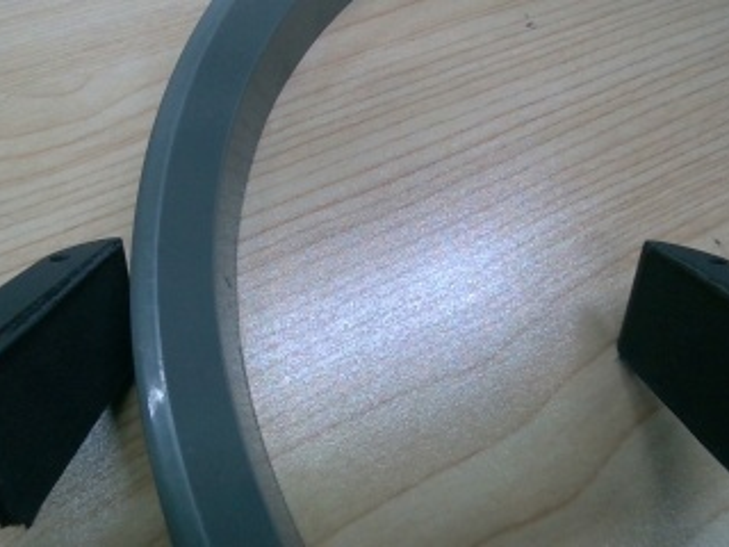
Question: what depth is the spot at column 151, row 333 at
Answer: approx. 7.4 cm

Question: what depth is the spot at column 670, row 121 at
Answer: approx. 12.1 cm

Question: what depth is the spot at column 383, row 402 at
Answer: approx. 9.2 cm

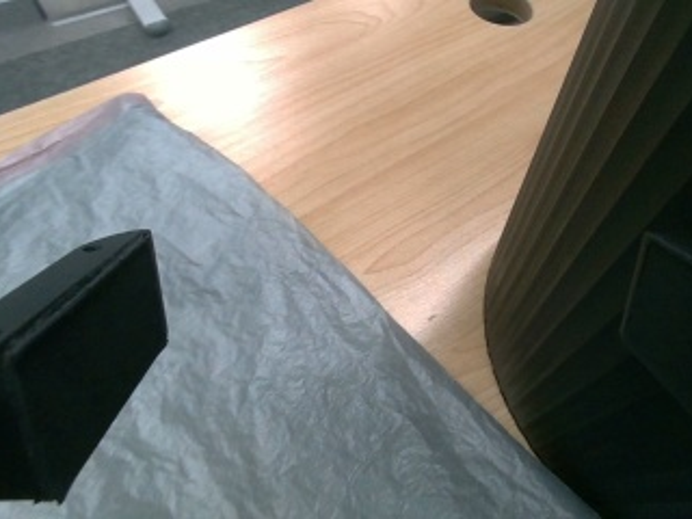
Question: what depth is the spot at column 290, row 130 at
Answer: approx. 28.1 cm

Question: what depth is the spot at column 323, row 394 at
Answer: approx. 19.9 cm

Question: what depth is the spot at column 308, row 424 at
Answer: approx. 19.2 cm

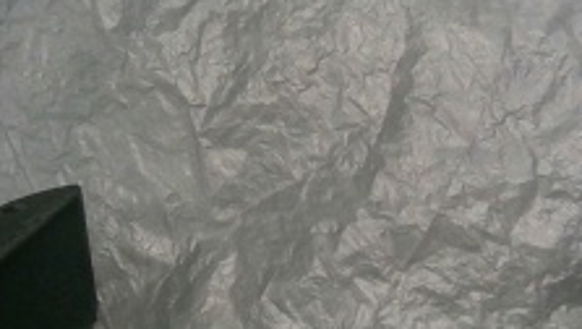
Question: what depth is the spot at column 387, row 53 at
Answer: approx. 12.1 cm

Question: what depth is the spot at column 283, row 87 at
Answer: approx. 11.8 cm

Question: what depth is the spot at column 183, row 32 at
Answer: approx. 12.6 cm

